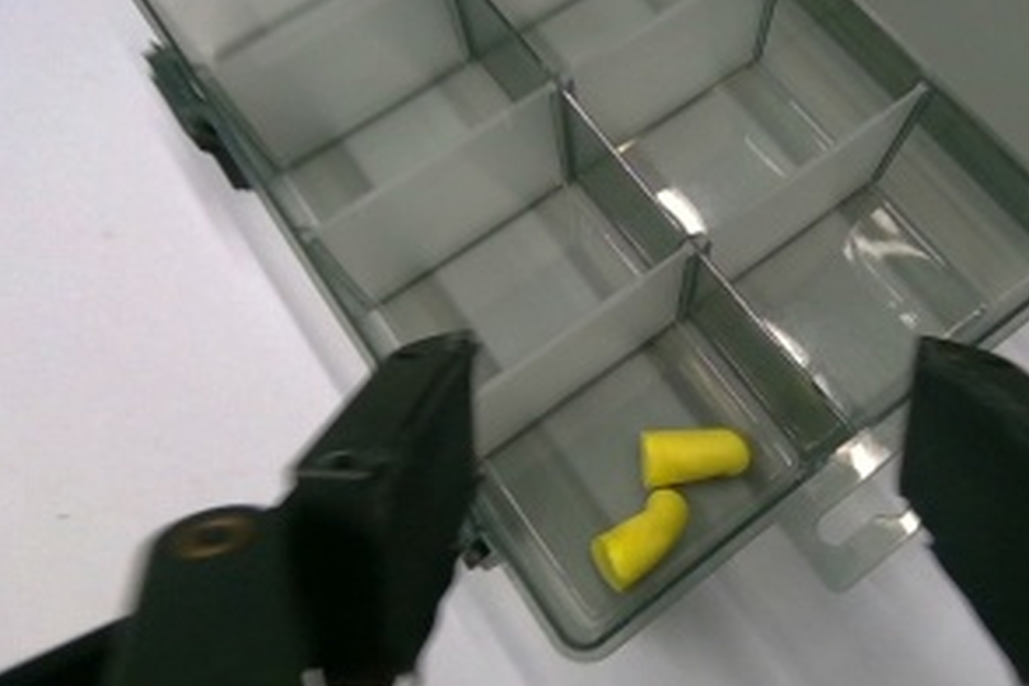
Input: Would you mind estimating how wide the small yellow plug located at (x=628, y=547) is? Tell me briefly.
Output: Best guess: 0.5 inches.
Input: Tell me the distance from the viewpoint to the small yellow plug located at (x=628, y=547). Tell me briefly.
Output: About 6.3 inches.
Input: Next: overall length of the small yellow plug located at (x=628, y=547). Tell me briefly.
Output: 0.9 inches end to end.
